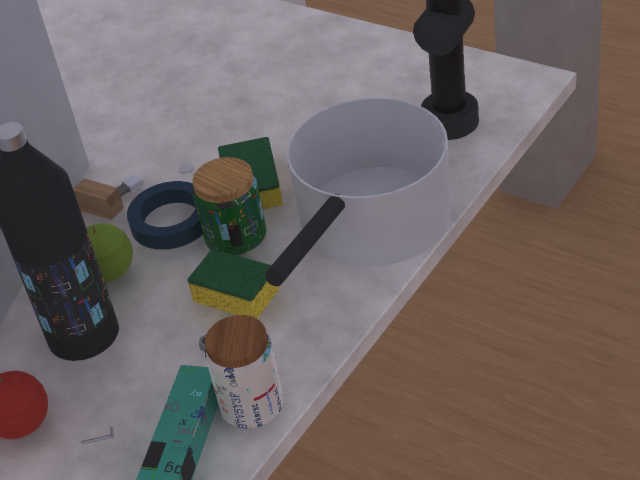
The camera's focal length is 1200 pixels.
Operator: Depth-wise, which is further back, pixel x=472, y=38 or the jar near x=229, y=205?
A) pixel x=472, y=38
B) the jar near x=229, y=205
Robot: A) pixel x=472, y=38
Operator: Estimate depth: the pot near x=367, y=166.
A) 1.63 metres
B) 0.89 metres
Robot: A) 1.63 metres
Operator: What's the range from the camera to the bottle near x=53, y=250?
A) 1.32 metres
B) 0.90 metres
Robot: A) 1.32 metres
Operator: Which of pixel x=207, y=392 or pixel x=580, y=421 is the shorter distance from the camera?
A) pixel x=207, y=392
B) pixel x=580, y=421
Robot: A) pixel x=207, y=392
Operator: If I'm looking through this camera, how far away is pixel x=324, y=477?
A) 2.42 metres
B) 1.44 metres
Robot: A) 2.42 metres
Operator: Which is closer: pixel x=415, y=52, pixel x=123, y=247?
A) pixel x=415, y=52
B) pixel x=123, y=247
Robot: B) pixel x=123, y=247
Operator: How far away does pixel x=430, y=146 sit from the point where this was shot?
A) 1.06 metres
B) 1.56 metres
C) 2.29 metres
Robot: B) 1.56 metres
